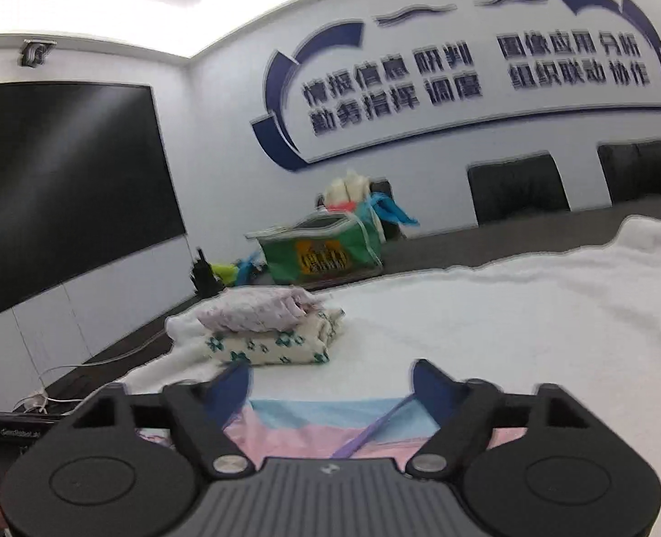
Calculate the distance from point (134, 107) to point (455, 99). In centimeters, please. Approximately 252.2 cm
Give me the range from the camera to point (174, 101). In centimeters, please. Approximately 265.9 cm
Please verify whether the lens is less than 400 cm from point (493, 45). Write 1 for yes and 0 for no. 1
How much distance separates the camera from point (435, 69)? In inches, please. Approximately 84.9 in
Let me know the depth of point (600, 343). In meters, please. Approximately 0.264 m
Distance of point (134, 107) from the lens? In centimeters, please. Approximately 222.7 cm
